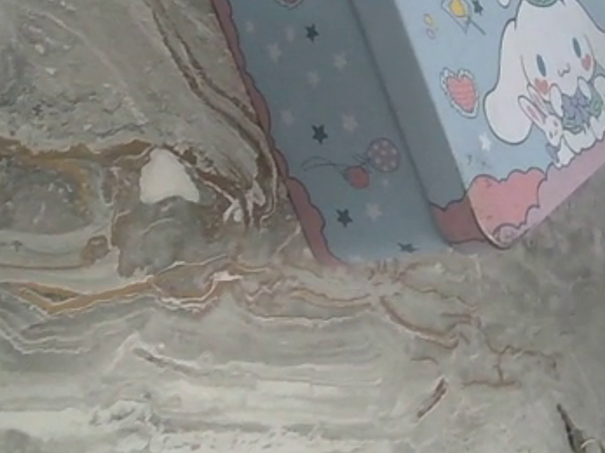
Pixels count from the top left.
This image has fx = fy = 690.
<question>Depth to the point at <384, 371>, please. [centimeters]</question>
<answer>roughly 27.7 centimeters</answer>
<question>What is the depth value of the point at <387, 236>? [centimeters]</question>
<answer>roughly 22.9 centimeters</answer>
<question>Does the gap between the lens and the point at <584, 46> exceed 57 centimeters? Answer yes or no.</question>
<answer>no</answer>
